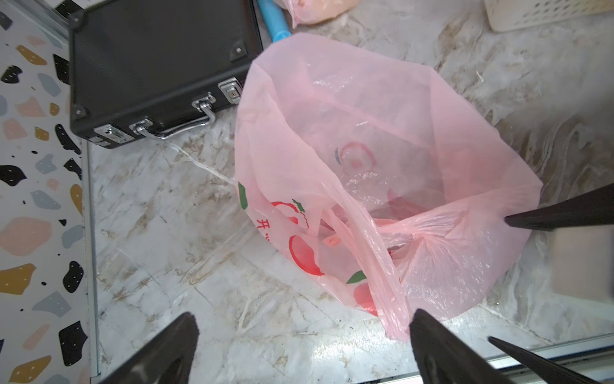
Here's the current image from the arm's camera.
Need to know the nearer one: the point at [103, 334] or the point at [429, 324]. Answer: The point at [429, 324].
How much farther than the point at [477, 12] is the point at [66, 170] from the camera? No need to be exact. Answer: 106 mm.
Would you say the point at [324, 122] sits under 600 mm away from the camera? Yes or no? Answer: Yes.
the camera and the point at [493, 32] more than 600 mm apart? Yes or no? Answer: No.
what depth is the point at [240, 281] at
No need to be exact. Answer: 294 mm.
